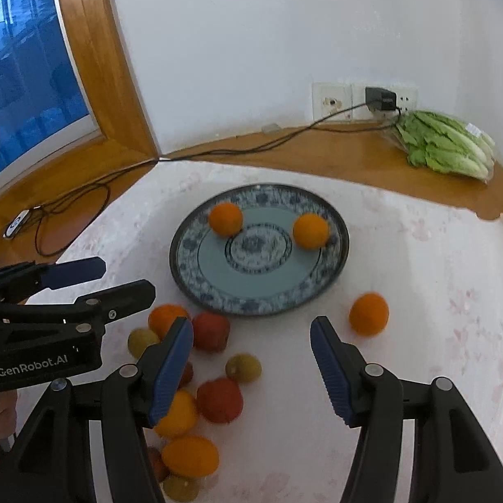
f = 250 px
### If each were laid down on its own shelf, which would need the longer shelf, the blue patterned plate located at <256, 272> or the orange located at <310, 228>?
the blue patterned plate

### Suppose a radar at the camera lens pinged once. Would the echo off the orange located at <310, 228> arrive before the echo off the black plug adapter?
yes

### In a depth map from this camera where larger values mean farther, would the orange located at <310, 228> have a smaller value than the black plug adapter?
yes

### In a smallest-to-largest lineup, would putting the blue patterned plate located at <256, 272> after the orange located at <310, 228> be a mistake?
no

### If the image centre were the origin and the x-axis pointed right, would the black plug adapter's x value be negative or positive?
positive

### Suppose the photo fades out column by column, beginning on the left. Is the black plug adapter gone before the middle of the picture?
no

